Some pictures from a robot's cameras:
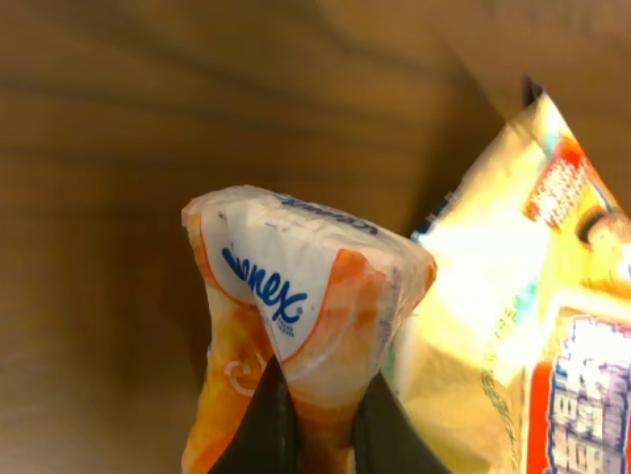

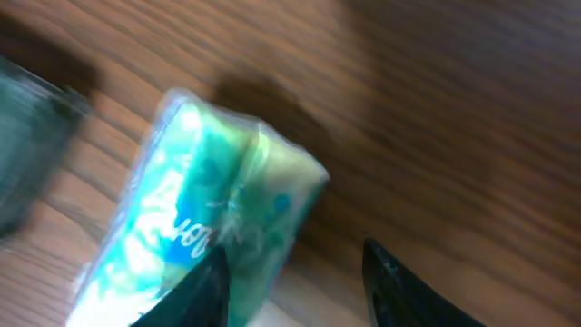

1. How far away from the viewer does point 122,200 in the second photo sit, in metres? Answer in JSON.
{"estimate_m": 0.112}
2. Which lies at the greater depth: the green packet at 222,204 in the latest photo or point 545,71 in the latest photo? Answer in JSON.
{"estimate": "point 545,71 in the latest photo"}
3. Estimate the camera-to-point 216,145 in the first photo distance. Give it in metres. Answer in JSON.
{"estimate_m": 0.148}
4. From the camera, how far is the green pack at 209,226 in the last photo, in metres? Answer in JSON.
{"estimate_m": 0.081}
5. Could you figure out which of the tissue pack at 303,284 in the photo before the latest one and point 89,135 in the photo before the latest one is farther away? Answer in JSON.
{"estimate": "point 89,135 in the photo before the latest one"}
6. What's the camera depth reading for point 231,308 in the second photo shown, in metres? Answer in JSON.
{"estimate_m": 0.086}
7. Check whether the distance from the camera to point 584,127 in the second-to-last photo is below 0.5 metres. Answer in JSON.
{"estimate": true}
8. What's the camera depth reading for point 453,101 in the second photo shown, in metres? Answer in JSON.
{"estimate_m": 0.114}
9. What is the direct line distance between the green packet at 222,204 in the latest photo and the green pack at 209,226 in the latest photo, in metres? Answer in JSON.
{"estimate_m": 0.007}
